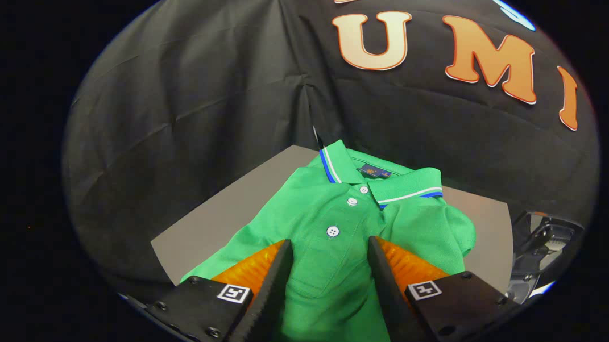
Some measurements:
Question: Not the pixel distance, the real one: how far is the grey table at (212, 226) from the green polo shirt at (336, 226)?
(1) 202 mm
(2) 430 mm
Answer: 1

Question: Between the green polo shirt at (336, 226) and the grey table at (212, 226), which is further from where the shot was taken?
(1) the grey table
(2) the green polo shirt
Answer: 1

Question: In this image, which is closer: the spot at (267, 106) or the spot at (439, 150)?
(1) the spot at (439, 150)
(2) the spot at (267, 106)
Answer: 1

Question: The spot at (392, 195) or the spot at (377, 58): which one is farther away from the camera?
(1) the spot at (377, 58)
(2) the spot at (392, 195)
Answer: 1

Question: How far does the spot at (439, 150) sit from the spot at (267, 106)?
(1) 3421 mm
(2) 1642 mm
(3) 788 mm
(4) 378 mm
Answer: 3

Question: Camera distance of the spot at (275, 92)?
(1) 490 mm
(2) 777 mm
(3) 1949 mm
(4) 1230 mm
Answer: 2

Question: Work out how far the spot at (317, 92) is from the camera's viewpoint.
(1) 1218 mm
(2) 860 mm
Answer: 2

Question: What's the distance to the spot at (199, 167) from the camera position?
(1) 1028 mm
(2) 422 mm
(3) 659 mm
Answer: 3

